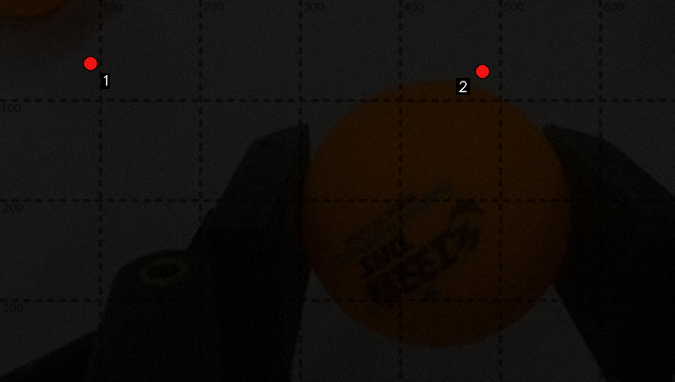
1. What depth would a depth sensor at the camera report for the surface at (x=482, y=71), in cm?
18.0 centimetres
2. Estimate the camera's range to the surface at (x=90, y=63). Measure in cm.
16.6 centimetres
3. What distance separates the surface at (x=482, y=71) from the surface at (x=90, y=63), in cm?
11.6 centimetres
